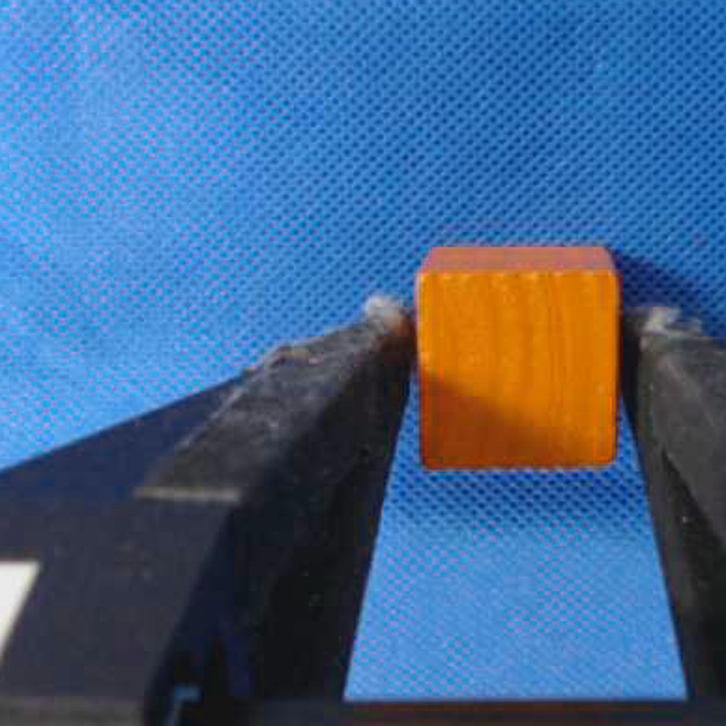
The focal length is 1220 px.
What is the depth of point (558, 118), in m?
0.169
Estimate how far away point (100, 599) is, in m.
0.074
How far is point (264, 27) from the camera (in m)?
0.166
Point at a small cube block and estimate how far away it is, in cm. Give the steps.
Location: (517, 358)
Opposite edges: (518, 247), (518, 468)
Size in pixels = 468 - 247 = 221 px
True size ≈ 3.1 cm
Depth = focal length * true size / size in pixels = 1220 * 3.1 / 221 = 17.1 cm
